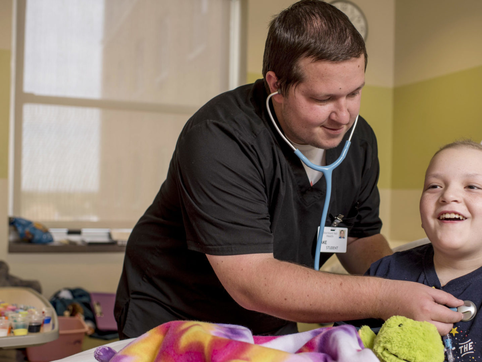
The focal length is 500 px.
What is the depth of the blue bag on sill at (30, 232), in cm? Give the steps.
Endpoints: (9, 225), (53, 238)
Real span ≈ 31.2 cm
Apparent span = √((53 − 9)² + (238 − 225)²) = 46 px
Depth = focal length × real span / apparent span = 500 × 31.2 / 46 = 339.1 cm
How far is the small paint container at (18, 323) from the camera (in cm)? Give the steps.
Endpoints: (19, 314), (19, 335)
Real span ≈ 6.4 cm
Apparent span = 335 − 314 = 21 px
Depth = focal length × real span / apparent span = 500 × 6.4 / 21 = 152.4 cm
